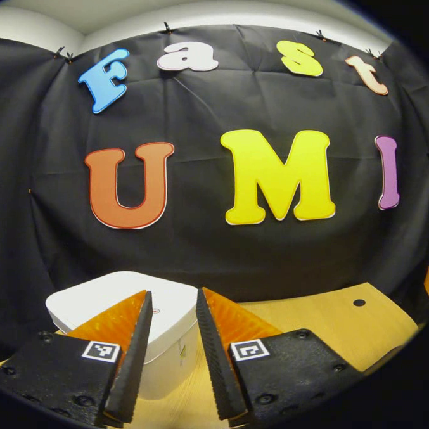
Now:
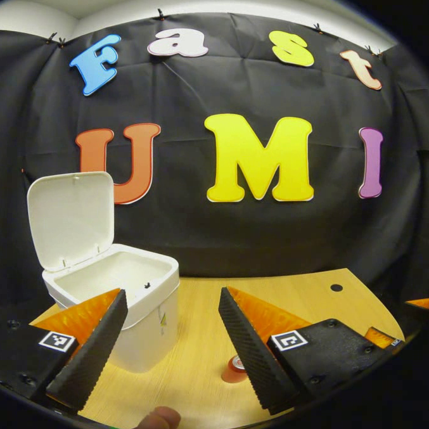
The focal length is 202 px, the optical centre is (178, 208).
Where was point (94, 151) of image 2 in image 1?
[104, 172]
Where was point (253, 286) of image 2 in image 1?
[273, 308]
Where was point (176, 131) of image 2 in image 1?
[190, 150]
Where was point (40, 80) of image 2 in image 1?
[49, 97]
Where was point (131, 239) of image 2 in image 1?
[145, 266]
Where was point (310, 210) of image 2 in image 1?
[332, 227]
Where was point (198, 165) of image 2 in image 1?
[215, 186]
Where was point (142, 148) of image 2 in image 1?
[155, 169]
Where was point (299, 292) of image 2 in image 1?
[322, 313]
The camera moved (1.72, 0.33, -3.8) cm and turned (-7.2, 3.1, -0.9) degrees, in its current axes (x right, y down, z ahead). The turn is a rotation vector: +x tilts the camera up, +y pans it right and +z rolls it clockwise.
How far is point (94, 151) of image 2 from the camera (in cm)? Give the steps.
In image 1: (104, 172)
Lens distortion: too large to triangulate
Depth by eye ≈ 62.3 cm
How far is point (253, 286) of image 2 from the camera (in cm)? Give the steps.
In image 1: (273, 308)
Lens distortion: too large to triangulate
Depth by eye ≈ 61.3 cm
